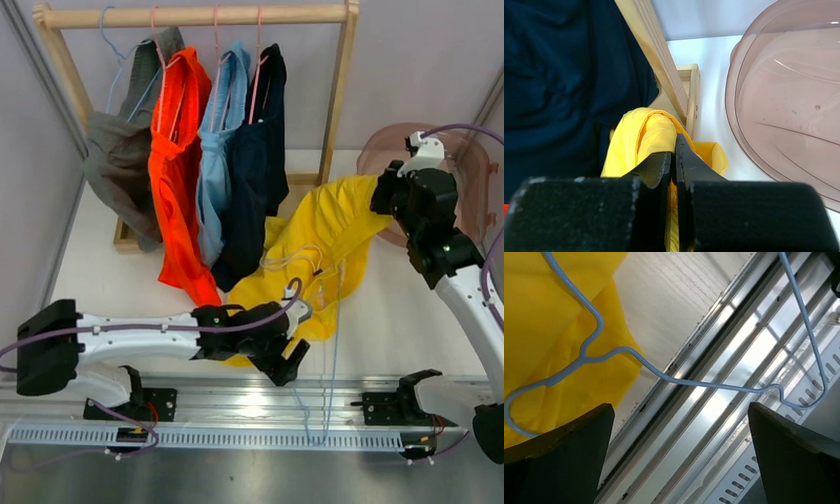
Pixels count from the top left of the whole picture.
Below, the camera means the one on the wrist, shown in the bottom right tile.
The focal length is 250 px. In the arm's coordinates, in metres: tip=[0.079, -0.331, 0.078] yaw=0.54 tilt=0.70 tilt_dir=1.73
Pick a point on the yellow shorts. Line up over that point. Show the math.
Yellow shorts: at (532, 318)
Going straight down, the gripper lands at: (655, 382)
Offset right in the picture ~ -0.080 m
Offset up in the picture ~ 0.051 m
Picture right, in the arm's axes = (cos(yaw), sin(yaw)) = (cos(0.54), sin(0.54)) = (0.858, 0.514)
Picture up, in the arm's axes = (-sin(yaw), cos(yaw)) = (-0.514, 0.858)
Move = offset right * picture right + offset up * picture up = -0.080 * (0.858, 0.514) + 0.051 * (-0.514, 0.858) = (-0.095, 0.003) m
New position = tip + move = (0.079, -0.331) + (-0.095, 0.003) = (-0.016, -0.328) m
Length of the move = sqrt((-0.095)**2 + 0.003**2) = 0.095 m
Lined up before moving (within 0.02 m)? 0.095 >= 0.02, so no
